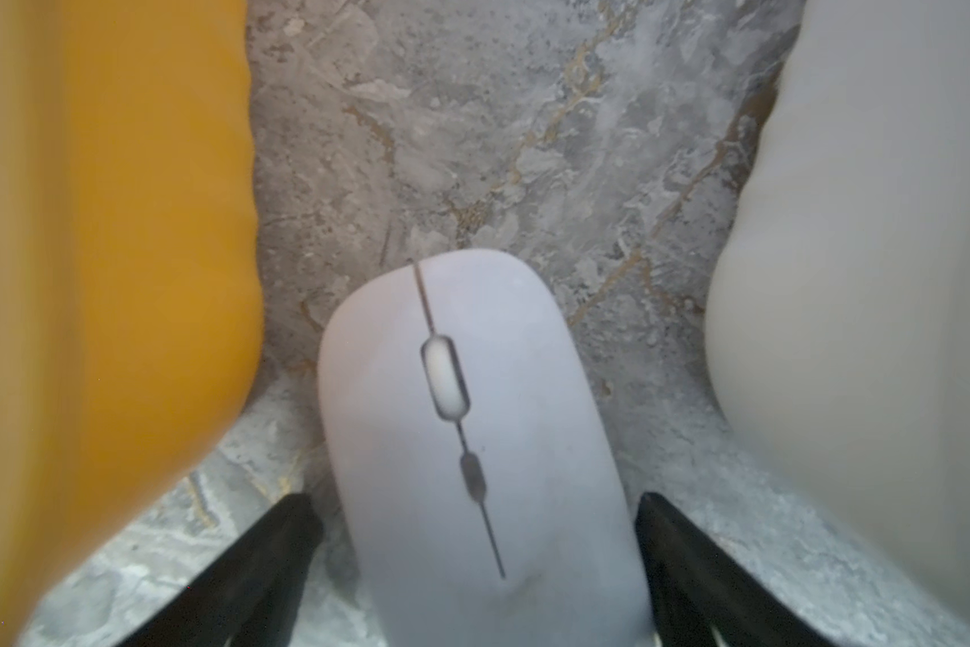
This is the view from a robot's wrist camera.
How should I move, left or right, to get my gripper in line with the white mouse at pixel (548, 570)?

Right.

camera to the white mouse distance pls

Approximately 2.9 in.

